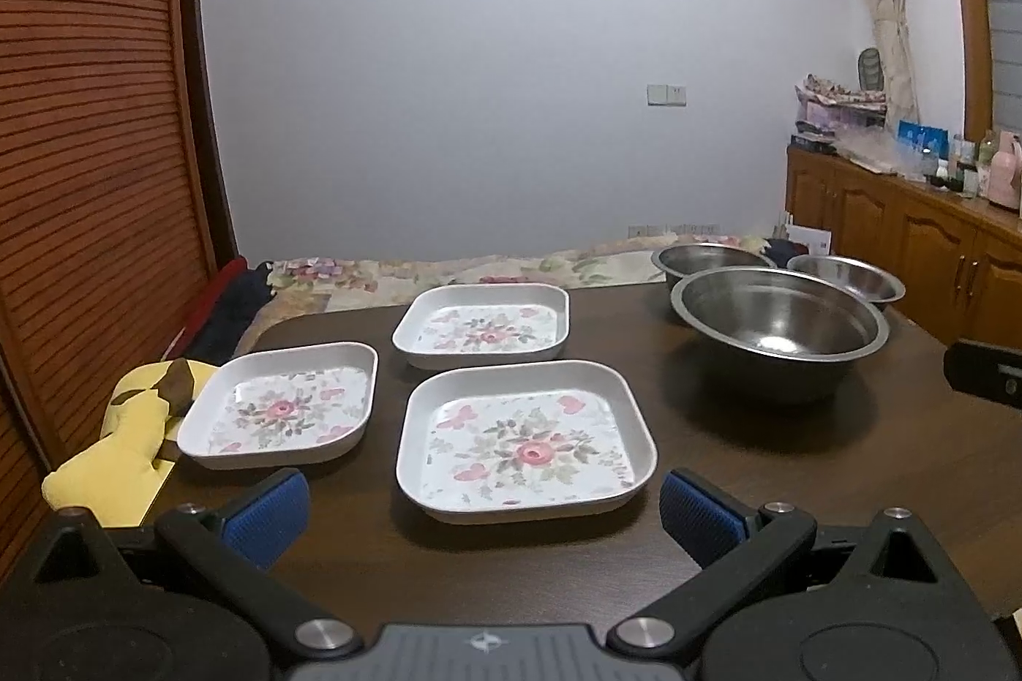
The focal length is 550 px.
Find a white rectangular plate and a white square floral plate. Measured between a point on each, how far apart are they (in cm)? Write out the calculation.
White rectangular plate: pixel (461, 325), depth ~ 52.1 cm
White square floral plate: pixel (530, 440), depth ~ 35.3 cm
Difference in the image plane ~ 9.8 cm
Depth difference = 52.1 - 35.3 = 16.8 cm
Distance = sqrt(difference in the image plane**2 + depth difference**2) = sqrt(9.8**2 + 16.8**2) = 19.4 cm
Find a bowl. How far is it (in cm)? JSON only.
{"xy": [868, 281], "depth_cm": 48.3}
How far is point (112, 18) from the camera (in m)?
0.720
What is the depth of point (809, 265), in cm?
51.4
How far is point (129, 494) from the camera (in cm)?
41.3
